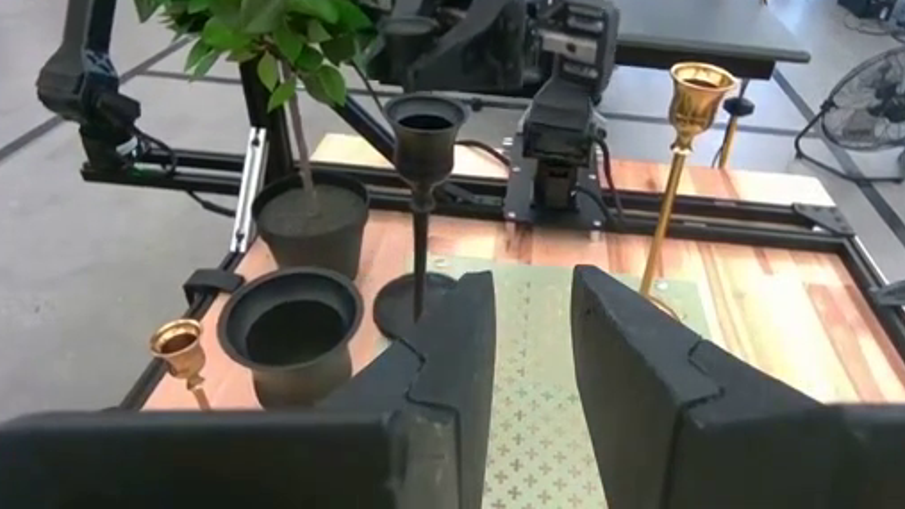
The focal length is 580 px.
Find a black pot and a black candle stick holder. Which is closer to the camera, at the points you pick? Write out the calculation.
Black pot: at (322, 247), depth: about 57.4 cm
Black candle stick holder: at (425, 116), depth: about 22.8 cm
Depths: 22.8 < 57.4
Answer: black candle stick holder
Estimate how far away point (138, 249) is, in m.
1.89
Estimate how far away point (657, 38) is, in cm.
93.8
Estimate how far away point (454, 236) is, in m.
0.72
